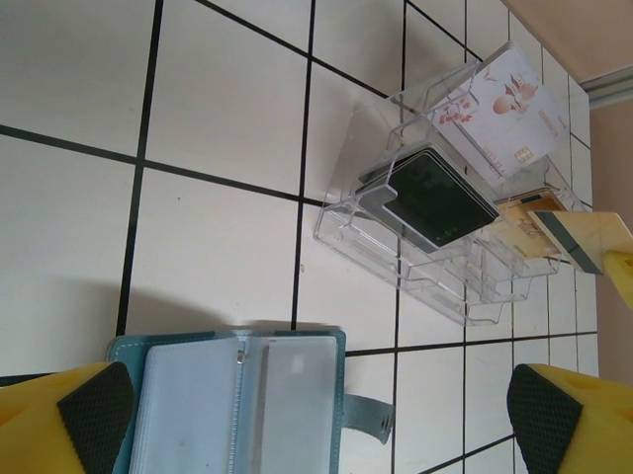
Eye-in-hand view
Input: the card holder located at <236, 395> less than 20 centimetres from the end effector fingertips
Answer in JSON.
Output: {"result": true}
